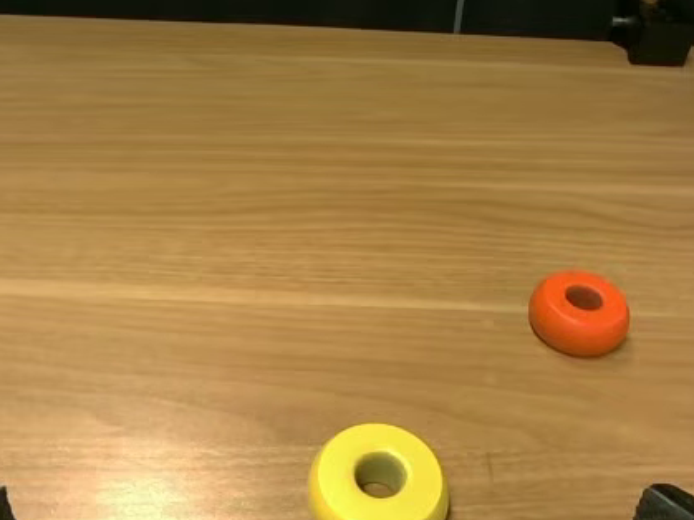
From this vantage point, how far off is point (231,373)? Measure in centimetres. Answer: About 27.3 centimetres.
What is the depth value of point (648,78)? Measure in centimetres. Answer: Around 54.0 centimetres.
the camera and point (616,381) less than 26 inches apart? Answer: yes
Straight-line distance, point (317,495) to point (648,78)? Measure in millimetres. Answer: approx 470 millimetres
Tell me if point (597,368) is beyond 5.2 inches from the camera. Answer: yes
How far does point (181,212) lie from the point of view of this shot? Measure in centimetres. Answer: Depth: 36.0 centimetres.
